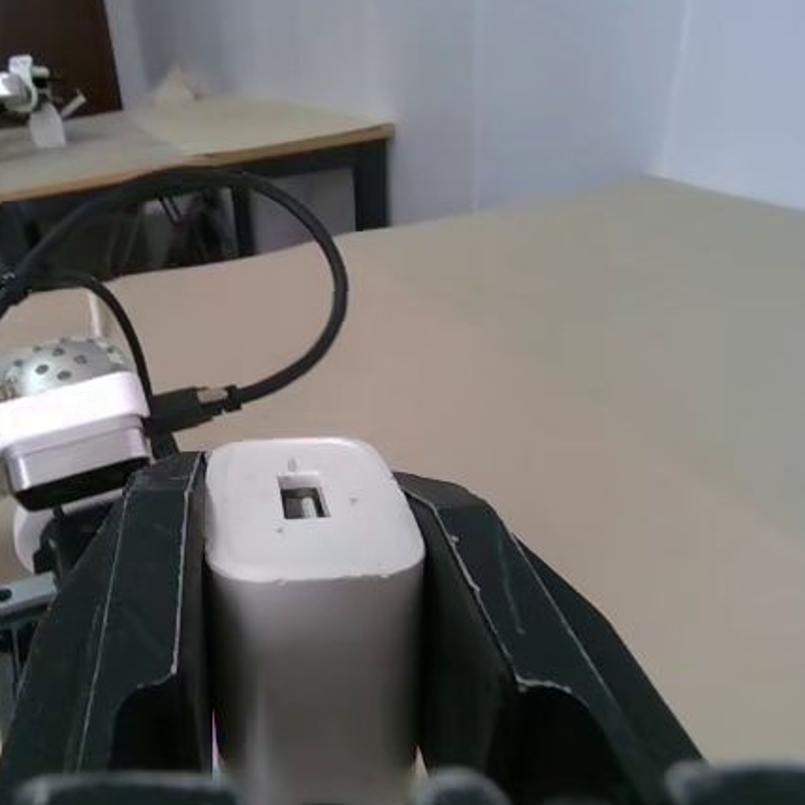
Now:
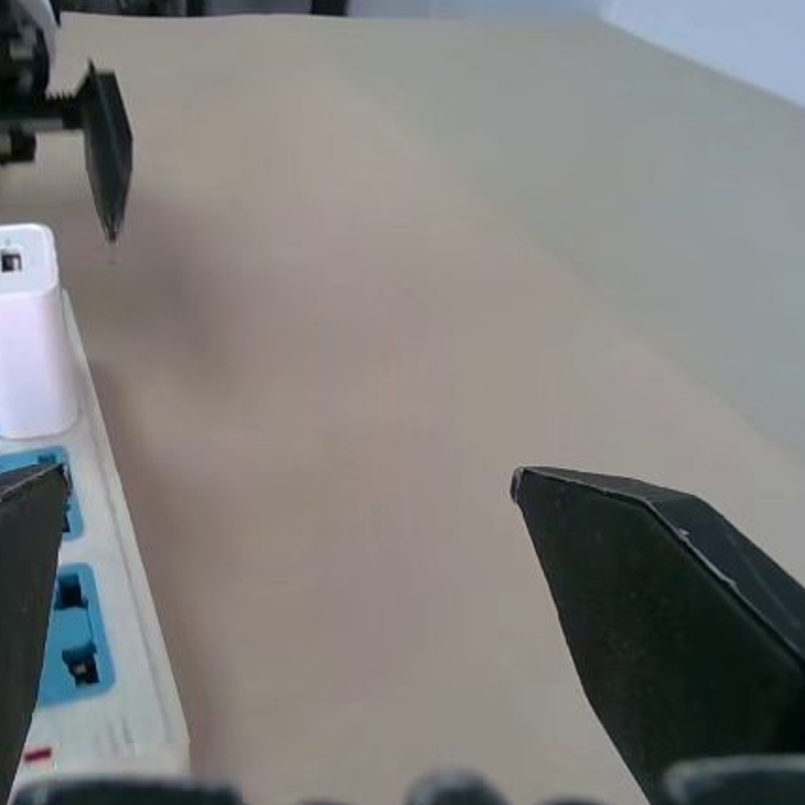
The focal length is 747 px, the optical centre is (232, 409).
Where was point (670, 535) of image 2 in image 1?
on the gripper
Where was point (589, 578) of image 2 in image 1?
on the gripper
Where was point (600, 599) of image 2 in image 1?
on the gripper
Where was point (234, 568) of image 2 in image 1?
out of view
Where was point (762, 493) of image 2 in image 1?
out of view
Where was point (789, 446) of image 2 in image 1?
out of view
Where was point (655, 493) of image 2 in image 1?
on the gripper
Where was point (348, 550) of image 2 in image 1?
out of view
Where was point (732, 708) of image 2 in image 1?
on the gripper
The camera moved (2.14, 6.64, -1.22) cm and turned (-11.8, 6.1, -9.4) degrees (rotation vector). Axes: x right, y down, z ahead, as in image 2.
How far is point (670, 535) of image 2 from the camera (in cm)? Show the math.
Same point in image 1: it moves with the camera, so can't triangulate
Depth by eye ~ 7.2 cm
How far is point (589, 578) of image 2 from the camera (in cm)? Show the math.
Same point in image 1: it moves with the camera, so can't triangulate
Depth by eye ~ 8.5 cm
